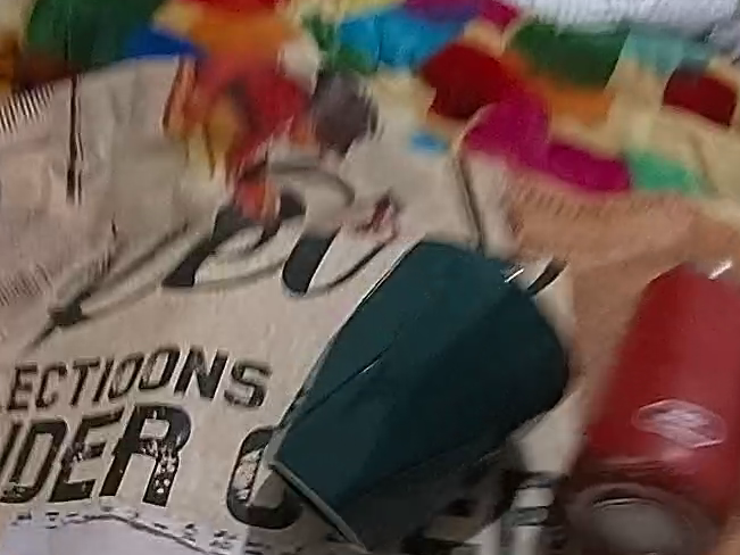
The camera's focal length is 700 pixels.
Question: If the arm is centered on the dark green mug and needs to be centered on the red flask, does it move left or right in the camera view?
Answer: right

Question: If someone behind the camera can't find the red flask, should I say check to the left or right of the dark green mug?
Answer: right

